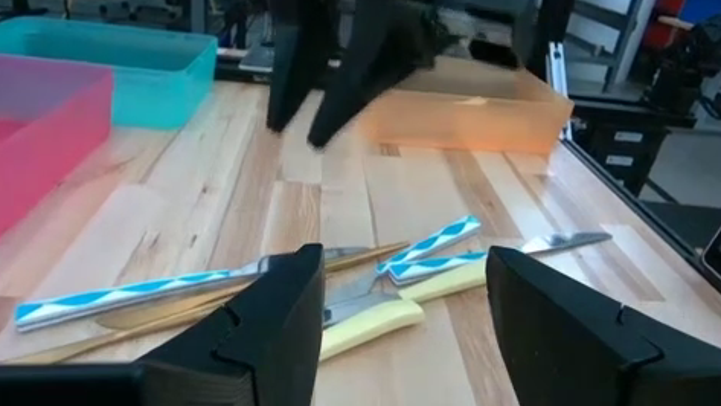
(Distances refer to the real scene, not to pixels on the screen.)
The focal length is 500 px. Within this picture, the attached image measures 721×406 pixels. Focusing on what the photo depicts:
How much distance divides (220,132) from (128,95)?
0.098 meters

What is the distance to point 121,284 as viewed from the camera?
31.2 cm

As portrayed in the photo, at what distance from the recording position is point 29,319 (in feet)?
0.874

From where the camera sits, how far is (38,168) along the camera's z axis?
0.365m

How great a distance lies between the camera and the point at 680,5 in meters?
3.616

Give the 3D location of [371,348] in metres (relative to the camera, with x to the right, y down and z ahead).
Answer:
(0.006, 0.085, 0.292)

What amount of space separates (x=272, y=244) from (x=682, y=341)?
0.323 meters

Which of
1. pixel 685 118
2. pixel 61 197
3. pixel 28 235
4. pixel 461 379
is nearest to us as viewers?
pixel 461 379

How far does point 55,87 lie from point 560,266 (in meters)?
0.499

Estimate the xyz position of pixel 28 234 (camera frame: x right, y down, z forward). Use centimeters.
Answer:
(-23.2, 2.2, 34.3)

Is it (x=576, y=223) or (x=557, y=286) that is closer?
(x=557, y=286)

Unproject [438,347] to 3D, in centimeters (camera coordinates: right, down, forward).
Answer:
(4.7, 8.6, 30.0)

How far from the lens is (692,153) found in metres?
3.229

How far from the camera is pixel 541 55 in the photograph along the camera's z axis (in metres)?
0.709

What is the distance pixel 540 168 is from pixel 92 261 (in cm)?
45.2

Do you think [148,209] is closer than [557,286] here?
No

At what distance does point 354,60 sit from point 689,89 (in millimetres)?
740

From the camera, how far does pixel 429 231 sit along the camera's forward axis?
0.414 m

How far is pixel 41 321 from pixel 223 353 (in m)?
0.266

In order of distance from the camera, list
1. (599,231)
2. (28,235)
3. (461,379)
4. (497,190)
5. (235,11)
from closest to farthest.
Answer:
(461,379), (28,235), (599,231), (497,190), (235,11)

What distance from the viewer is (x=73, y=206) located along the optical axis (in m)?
0.378

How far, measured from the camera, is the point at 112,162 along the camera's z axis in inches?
17.57

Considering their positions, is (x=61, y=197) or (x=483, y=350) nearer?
(x=483, y=350)
